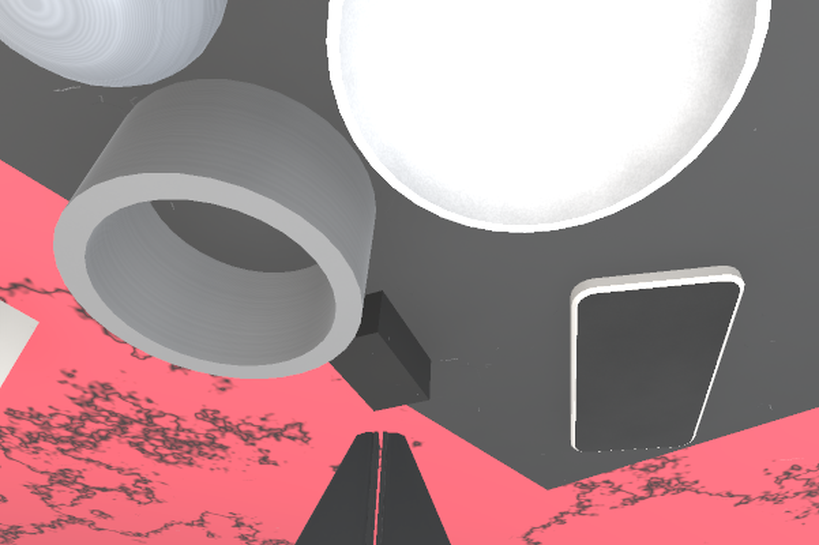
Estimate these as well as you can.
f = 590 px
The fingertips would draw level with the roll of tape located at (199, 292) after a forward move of 0.092 m.
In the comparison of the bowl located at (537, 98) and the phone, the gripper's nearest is the bowl.
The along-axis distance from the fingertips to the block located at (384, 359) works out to 0.086 m.
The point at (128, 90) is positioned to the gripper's left.
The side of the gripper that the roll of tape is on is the left.
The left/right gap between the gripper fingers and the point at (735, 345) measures 0.153 m right.
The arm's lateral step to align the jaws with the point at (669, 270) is 0.108 m right.
